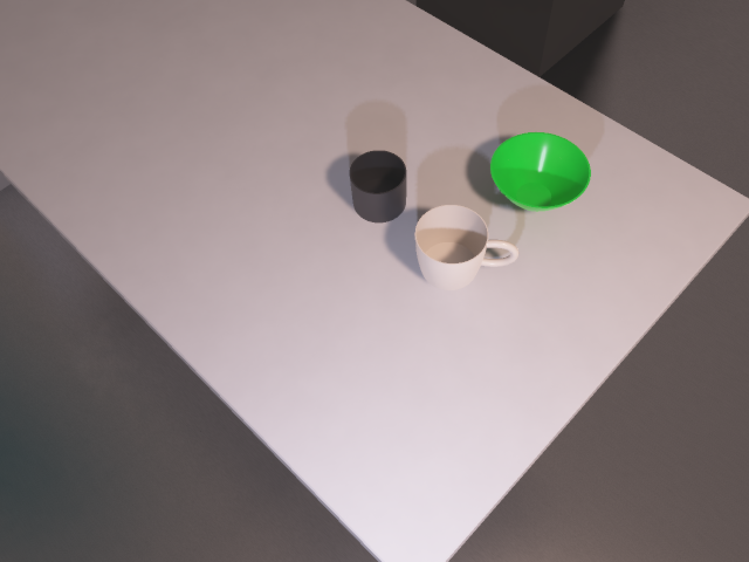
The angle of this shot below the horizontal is 58 degrees.
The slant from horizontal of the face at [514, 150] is 59 degrees.
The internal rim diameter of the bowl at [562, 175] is 12.3 cm.
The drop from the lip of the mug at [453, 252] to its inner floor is 6.9 cm.
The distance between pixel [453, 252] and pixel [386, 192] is 11.7 cm.
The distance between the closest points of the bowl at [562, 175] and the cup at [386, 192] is 10.9 cm.
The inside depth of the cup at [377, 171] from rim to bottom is 5.6 cm.
